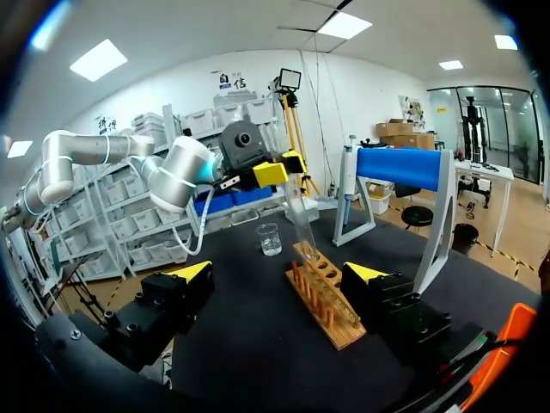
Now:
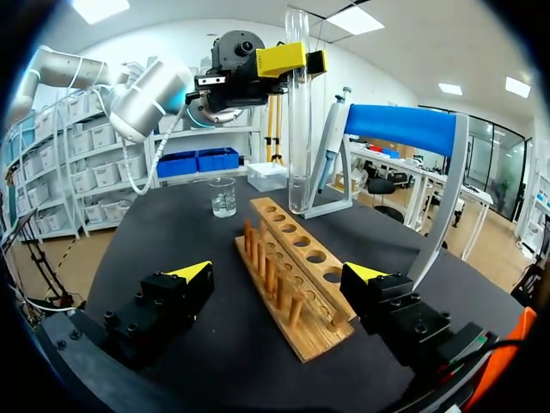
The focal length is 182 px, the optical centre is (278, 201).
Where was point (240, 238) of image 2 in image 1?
[289, 272]
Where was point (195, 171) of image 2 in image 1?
[233, 206]
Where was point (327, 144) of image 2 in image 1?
[344, 188]
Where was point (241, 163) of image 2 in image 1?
[274, 190]
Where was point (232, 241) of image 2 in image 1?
[283, 275]
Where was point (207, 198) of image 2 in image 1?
[256, 240]
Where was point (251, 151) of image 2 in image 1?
hidden
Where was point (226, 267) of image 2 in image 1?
[282, 294]
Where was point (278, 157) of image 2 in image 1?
[308, 178]
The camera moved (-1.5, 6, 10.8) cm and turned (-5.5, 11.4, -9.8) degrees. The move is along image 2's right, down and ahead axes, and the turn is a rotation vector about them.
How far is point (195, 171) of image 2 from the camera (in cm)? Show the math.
Match in image 1: (233, 206)
Lens distortion: too large to triangulate
Depth ≈ 160.8 cm
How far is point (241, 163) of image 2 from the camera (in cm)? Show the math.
Match in image 1: (274, 190)
Lens distortion: small
Without the rotation = (274, 190) rotated by (5.5, -11.4, 9.8) degrees = (241, 168)
Shift in y = 168 - 163 = 5 px, too small to triangulate
Depth ≈ 191.4 cm
